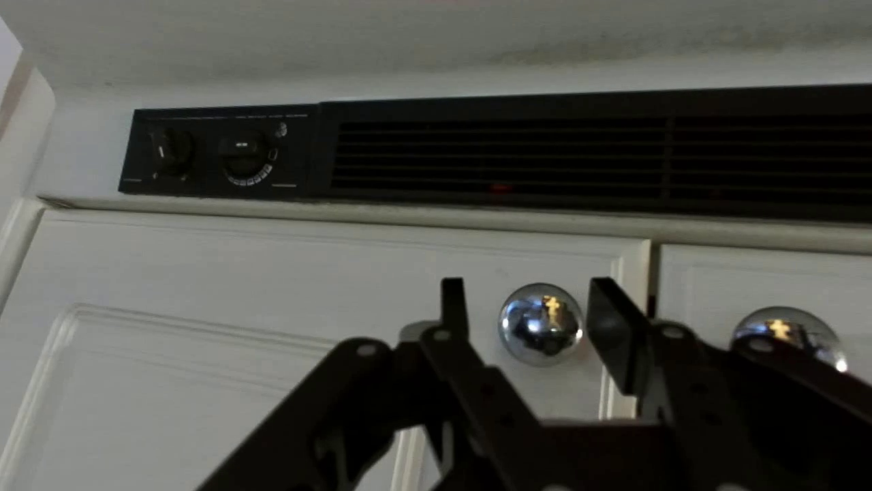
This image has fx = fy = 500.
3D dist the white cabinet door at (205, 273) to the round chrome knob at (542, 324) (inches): 7
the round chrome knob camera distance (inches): 7
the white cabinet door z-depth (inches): 11
